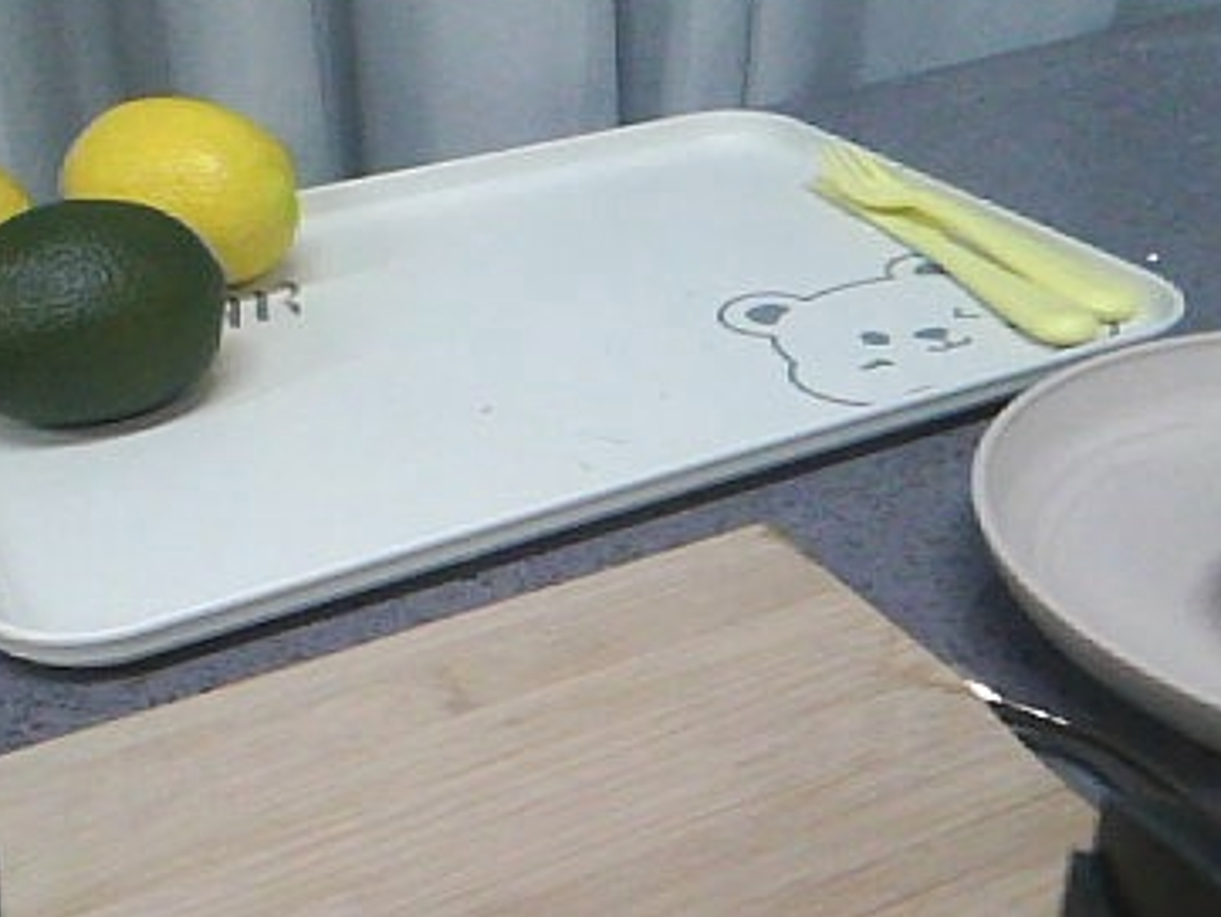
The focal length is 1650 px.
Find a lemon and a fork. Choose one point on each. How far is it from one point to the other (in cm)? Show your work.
Lemon: at (191, 157), depth ≈ 54.4 cm
Fork: at (857, 177), depth ≈ 63.5 cm
Offset across the image ≈ 23.7 cm
Depth offset = 63.5 − 54.4 = 9.1 cm
Distance = √(offset across the image² + depth offset²) = √(23.7² + 9.1²) = 25.4 cm
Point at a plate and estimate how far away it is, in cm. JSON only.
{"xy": [1114, 465], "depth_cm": 44.4}
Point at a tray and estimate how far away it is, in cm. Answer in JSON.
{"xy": [549, 336], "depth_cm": 54.1}
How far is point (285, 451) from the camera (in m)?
0.479
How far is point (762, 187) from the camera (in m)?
0.656
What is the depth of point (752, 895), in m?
0.300
